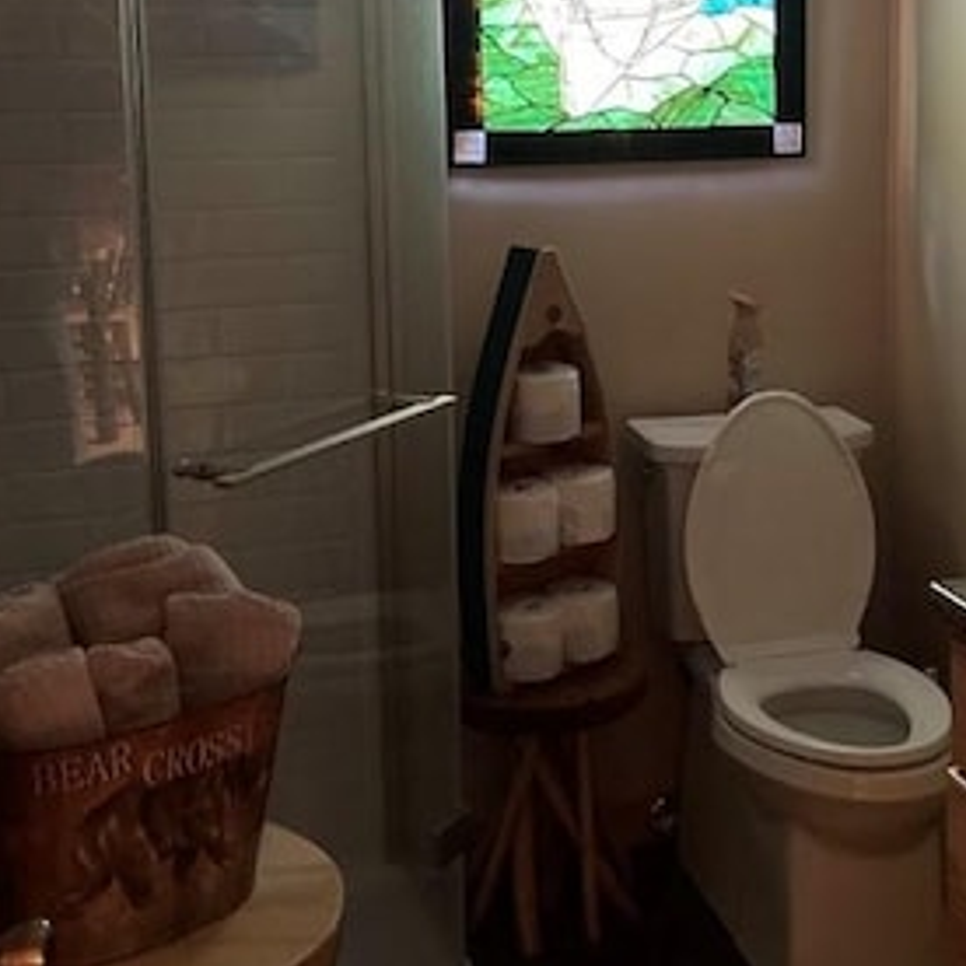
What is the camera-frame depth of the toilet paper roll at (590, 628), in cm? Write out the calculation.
Edge pixels: (587, 579), (587, 664)
True size parallel to the image plane ~ 14.9 cm
Size in the image = 664 - 579 = 85 px
Focal length ~ 1680 px
Depth = focal length * true size / size in the image = 1680 * 14.9 / 85 = 294.5 cm
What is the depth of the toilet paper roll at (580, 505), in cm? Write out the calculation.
Edge pixels: (585, 464), (584, 546)
True size parallel to the image plane ~ 14.4 cm
Size in the image = sqrt((585 - 584)**2 + (546 - 464)**2) = 82 px
Depth = focal length * true size / size in the image = 1680 * 14.4 / 82 = 295.0 cm
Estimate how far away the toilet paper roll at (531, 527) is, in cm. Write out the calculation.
Edge pixels: (527, 479), (527, 565)
True size parallel to the image plane ~ 14.5 cm
Size in the image = 565 - 479 = 86 px
Depth = focal length * true size / size in the image = 1680 * 14.5 / 86 = 283.3 cm
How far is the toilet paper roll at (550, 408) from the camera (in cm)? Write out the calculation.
Edge pixels: (546, 361), (546, 445)
True size parallel to the image plane ~ 14.4 cm
Size in the image = 445 - 361 = 84 px
Depth = focal length * true size / size in the image = 1680 * 14.4 / 84 = 288.0 cm
